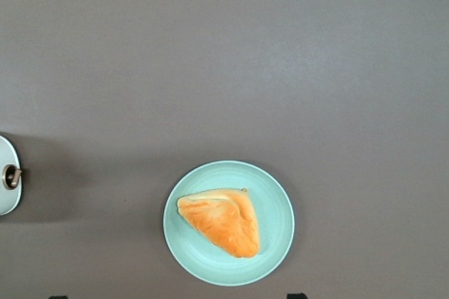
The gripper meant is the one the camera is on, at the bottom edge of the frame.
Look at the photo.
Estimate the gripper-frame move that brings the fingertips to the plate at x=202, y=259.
Right by 0.3 centimeters, down by 15.1 centimeters, forward by 41.5 centimeters.
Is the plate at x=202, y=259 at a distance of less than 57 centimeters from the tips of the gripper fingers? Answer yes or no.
Yes.
